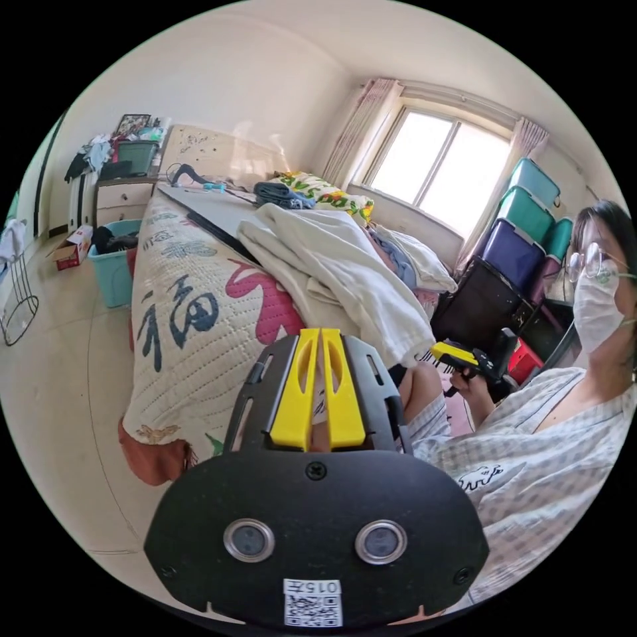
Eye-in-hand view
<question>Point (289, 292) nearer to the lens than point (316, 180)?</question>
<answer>Yes</answer>
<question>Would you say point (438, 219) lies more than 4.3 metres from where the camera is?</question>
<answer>No</answer>
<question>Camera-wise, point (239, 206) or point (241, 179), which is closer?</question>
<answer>Point (239, 206)</answer>
